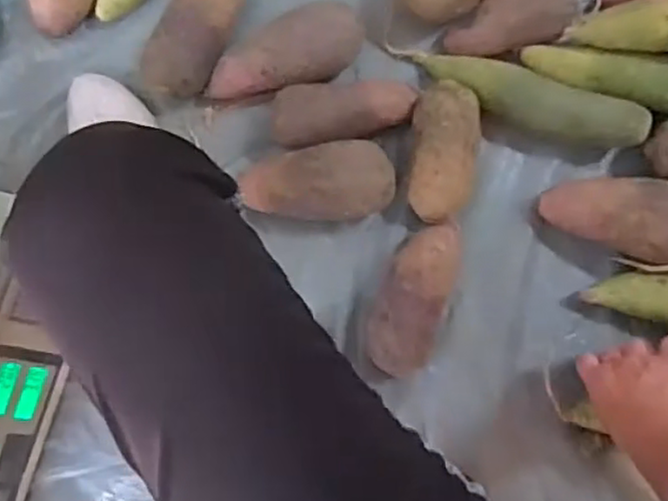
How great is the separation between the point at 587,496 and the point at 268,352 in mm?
524

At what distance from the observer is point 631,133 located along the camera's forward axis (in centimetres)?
70.0

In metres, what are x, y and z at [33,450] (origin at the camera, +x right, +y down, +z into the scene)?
(-0.333, 0.222, 0.697)

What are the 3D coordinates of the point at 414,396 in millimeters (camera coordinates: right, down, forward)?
(75, 148, 714)

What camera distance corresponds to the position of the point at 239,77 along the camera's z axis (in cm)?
69.4

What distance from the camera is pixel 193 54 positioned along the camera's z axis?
2.190 feet

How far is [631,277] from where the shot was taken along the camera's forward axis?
724mm

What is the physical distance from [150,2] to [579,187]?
1.649 ft

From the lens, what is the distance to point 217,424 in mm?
336

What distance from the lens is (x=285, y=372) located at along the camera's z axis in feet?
1.174

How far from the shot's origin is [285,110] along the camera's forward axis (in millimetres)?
675

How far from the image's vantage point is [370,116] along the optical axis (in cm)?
70.2

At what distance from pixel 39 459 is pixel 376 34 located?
60.0 centimetres

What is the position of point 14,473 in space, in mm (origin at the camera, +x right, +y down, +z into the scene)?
(-350, 244, 686)

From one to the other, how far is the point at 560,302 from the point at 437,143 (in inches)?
8.31

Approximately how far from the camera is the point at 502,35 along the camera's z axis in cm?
70.7

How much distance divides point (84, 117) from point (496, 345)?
0.498 metres

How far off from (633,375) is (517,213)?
20.0cm
